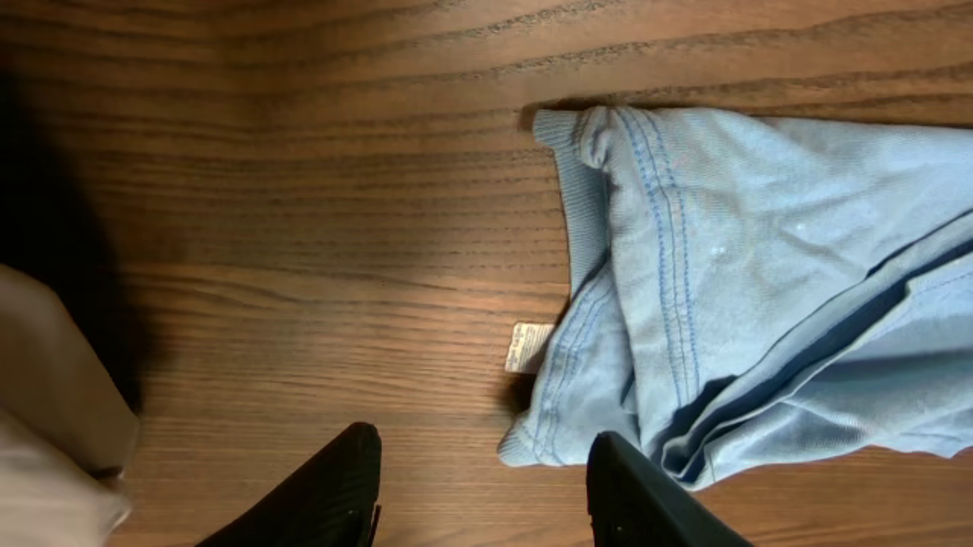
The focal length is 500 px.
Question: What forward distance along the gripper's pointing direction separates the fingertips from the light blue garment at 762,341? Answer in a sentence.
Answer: In the pointing direction, the distance still to close between the jaws and the light blue garment at 762,341 is 4.3 inches.

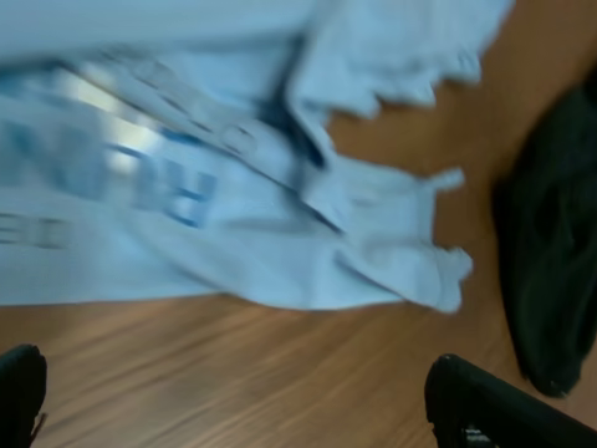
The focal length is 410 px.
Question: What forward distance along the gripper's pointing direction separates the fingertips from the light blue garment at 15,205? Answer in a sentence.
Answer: In the pointing direction, the distance still to close between the jaws and the light blue garment at 15,205 is 4.0 inches.

